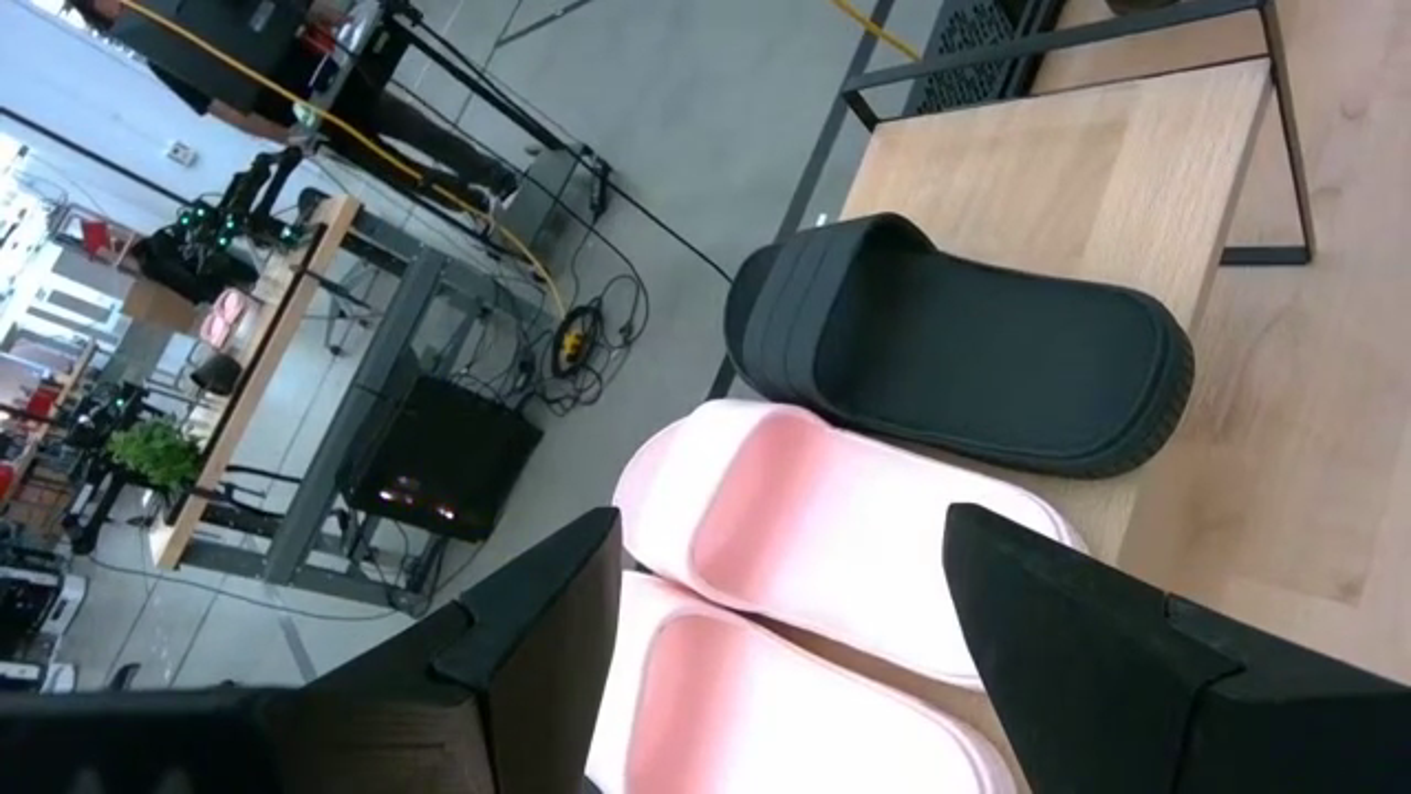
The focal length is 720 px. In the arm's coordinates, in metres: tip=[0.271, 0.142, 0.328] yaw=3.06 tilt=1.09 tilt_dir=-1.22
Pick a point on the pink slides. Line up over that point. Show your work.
Pink slides: pixel (841, 530)
Going straight down, the gripper lands at: (1087, 700)
Error right in the image ≈ -0.077 m
Error up in the image ≈ 0.077 m
Image right, in the arm's axes = (cos(yaw), sin(yaw)) = (cos(3.06), sin(3.06)) = (-0.997, 0.082)
Image up, in the arm's axes = (-sin(yaw), cos(yaw)) = (-0.082, -0.997)
Move = error right * image right + error up * image up = -0.077 * (-0.997, 0.082) + 0.077 * (-0.082, -0.997) = (0.070, -0.083) m
Target = tip + move = (0.271, 0.142) + (0.070, -0.083) = (0.341, 0.059) m
Distance to move = sqrt(0.070^2 + (-0.083)^2) = 0.109 m
Lined up to begin with (within 0.02 m)? 0.109 >= 0.02, so no
